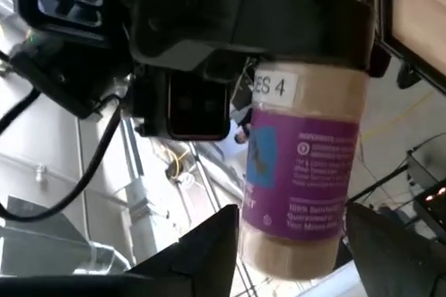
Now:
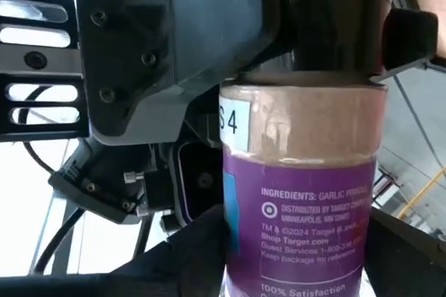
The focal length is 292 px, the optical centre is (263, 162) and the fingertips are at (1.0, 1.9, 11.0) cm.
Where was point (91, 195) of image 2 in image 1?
[58, 85]
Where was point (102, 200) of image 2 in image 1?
[69, 93]
